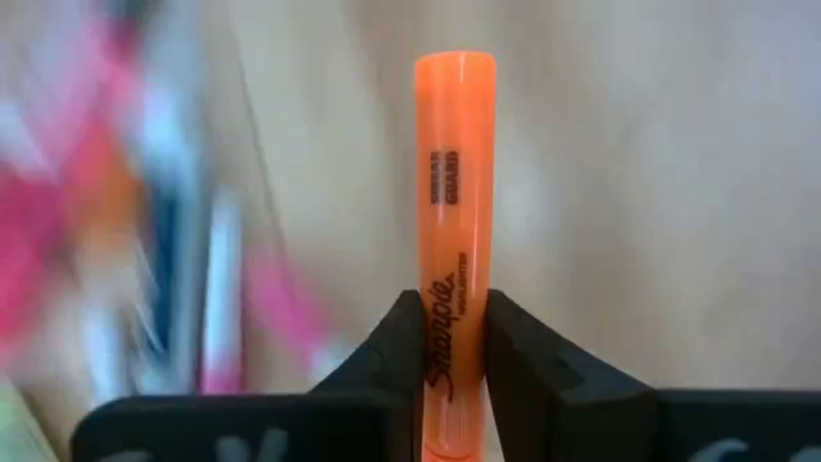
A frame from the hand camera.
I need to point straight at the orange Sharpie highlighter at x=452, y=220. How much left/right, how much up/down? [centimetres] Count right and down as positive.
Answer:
[0, -3]
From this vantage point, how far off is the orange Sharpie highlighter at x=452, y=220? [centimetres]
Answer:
9
